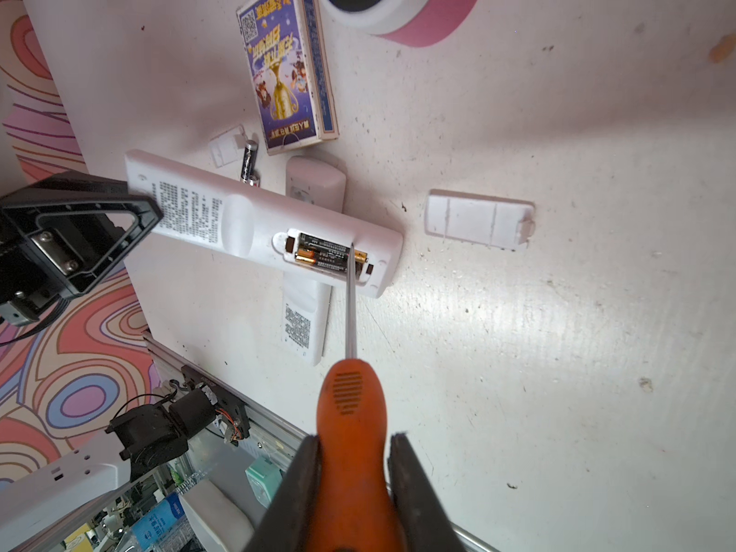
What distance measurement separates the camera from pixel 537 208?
163mm

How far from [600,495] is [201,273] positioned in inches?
17.82

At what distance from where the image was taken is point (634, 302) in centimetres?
15.4

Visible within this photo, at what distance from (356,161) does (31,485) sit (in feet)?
1.690

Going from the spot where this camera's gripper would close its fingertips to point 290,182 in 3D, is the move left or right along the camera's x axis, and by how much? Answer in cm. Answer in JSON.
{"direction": "left", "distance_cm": 5.3}

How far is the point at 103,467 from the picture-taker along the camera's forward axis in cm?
38.5

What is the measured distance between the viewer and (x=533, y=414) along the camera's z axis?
204 mm

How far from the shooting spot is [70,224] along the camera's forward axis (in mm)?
195

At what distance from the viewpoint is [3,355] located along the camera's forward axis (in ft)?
1.754

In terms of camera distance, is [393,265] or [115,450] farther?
[115,450]

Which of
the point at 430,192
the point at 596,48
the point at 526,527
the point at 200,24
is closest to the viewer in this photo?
the point at 596,48

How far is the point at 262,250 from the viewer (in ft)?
0.677

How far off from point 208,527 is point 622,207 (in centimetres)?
87.0

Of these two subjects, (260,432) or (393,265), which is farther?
(260,432)

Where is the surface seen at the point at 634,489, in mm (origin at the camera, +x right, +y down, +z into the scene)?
(152, 114, 184)

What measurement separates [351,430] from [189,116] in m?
0.348

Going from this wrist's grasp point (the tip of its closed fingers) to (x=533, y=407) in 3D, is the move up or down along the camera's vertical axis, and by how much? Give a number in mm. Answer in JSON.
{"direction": "down", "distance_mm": 29}

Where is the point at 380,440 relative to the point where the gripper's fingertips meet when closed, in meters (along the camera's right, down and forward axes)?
(0.008, -0.007, -0.008)

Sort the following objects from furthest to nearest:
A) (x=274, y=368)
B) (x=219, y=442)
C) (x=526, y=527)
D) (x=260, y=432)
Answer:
(x=219, y=442) > (x=260, y=432) > (x=274, y=368) > (x=526, y=527)

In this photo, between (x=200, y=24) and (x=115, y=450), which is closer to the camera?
(x=200, y=24)

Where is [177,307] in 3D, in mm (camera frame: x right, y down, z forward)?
(-325, 51, 514)

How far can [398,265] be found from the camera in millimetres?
225

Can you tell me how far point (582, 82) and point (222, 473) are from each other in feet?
2.760

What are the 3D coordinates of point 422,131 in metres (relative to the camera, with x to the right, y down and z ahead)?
(0.031, -0.080, 0.184)

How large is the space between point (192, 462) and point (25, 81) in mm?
862

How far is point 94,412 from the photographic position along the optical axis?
0.653 meters

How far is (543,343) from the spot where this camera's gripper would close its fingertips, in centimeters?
14.1
